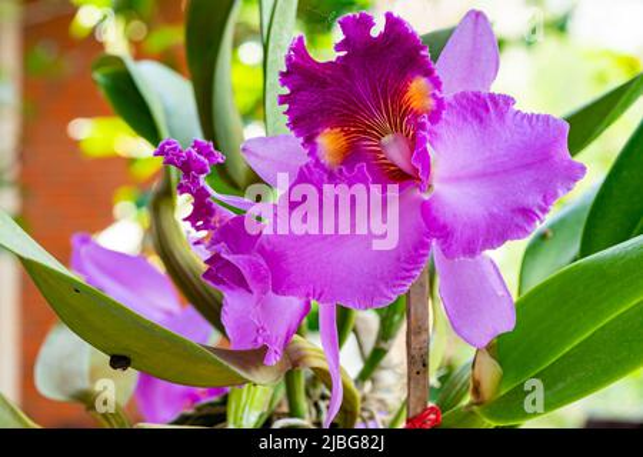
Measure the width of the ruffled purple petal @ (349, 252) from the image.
5.3 centimetres.
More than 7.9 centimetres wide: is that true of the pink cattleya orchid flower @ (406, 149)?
Yes.
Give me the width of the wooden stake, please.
1.0 centimetres.
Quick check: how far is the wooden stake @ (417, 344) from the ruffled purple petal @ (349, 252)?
8.5 centimetres.
